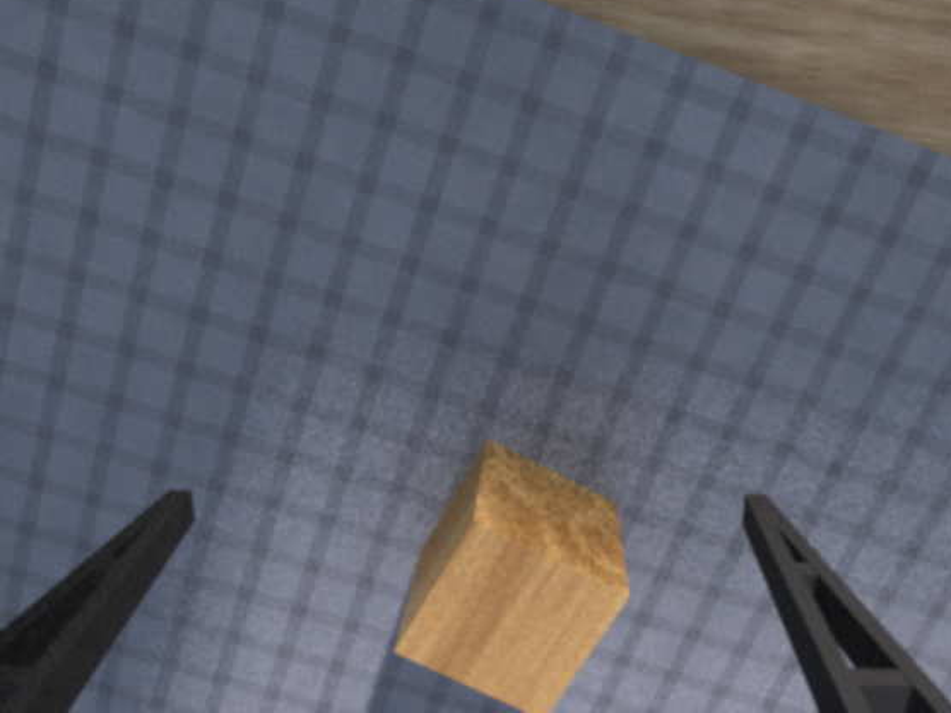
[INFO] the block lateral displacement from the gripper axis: 0.7 centimeters to the right
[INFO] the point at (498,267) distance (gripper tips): 8.9 centimeters
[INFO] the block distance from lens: 20.3 centimeters
